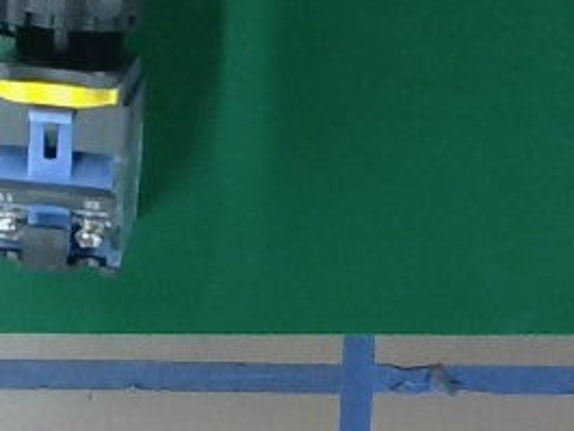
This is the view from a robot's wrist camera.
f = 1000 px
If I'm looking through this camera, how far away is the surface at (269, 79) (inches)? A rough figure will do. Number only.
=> 8
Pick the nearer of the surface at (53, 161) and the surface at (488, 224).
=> surface at (53, 161)
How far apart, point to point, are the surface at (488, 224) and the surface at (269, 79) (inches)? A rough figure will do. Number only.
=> 2
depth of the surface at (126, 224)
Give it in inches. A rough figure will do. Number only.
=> 8
